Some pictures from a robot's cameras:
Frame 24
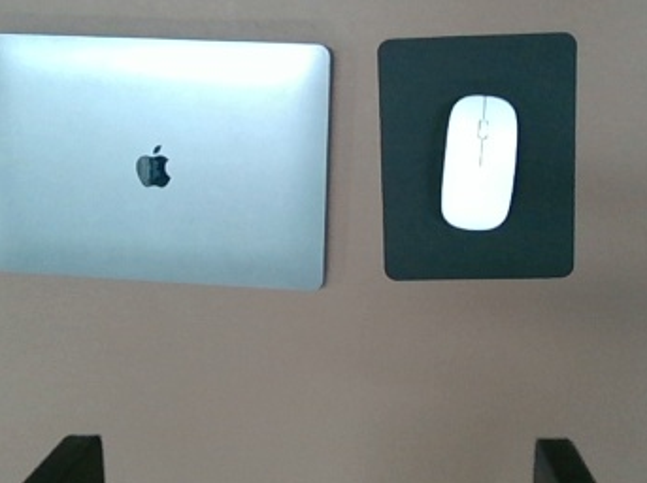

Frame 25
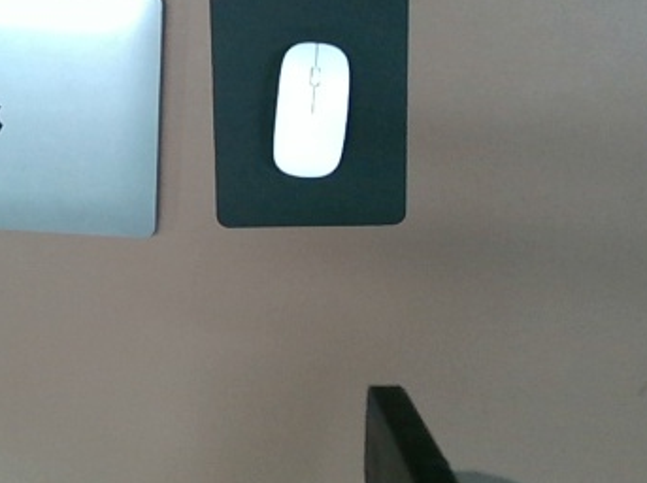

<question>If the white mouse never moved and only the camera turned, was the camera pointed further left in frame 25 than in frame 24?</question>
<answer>No</answer>
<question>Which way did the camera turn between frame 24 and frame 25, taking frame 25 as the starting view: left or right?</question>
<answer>Left</answer>
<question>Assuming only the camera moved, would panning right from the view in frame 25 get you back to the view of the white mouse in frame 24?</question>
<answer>No</answer>
